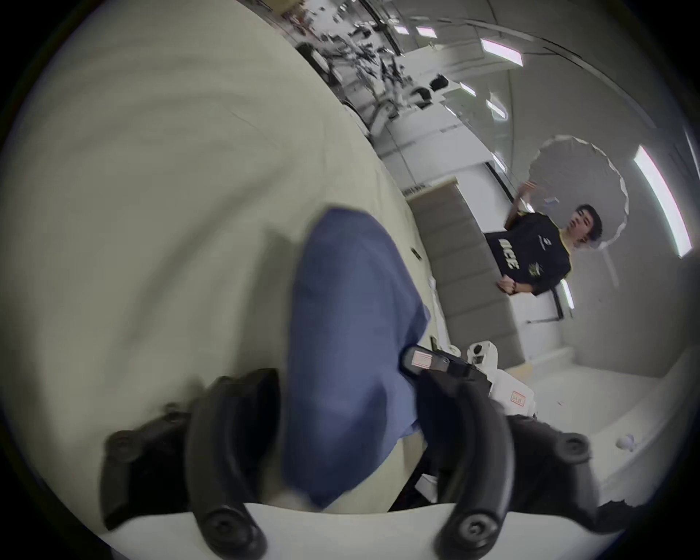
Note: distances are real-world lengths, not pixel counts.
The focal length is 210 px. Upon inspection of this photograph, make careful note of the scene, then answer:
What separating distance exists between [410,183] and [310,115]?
2.730 metres

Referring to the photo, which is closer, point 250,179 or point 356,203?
point 250,179

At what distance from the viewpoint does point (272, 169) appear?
0.151m

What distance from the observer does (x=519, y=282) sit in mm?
802

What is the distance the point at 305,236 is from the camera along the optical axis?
0.170 meters

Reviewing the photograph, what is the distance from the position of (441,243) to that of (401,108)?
1.910m

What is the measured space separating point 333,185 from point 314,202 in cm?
7.9

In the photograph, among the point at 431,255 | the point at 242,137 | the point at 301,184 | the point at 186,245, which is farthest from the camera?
the point at 431,255

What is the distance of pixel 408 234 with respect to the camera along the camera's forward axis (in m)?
0.761

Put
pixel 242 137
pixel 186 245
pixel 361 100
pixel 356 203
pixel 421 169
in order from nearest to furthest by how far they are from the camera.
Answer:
pixel 186 245, pixel 242 137, pixel 356 203, pixel 421 169, pixel 361 100

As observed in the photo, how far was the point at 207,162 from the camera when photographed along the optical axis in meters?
0.094

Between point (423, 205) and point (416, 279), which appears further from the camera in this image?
point (423, 205)

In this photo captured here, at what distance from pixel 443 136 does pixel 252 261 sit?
3633 millimetres

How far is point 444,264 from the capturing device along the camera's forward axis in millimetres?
990

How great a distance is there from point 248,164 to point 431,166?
3.084 meters

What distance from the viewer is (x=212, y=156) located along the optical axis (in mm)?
98

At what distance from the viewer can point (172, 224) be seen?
7.1cm

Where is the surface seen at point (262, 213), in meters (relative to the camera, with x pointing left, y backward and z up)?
(0.060, -0.130, 0.047)

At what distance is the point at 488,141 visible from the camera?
6.175 metres

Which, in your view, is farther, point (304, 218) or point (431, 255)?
point (431, 255)

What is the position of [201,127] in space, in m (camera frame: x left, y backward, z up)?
(0.101, -0.090, 0.104)

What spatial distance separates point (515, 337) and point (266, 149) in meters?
1.037

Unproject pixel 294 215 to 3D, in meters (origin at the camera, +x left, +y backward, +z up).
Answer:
(0.047, -0.164, 0.055)
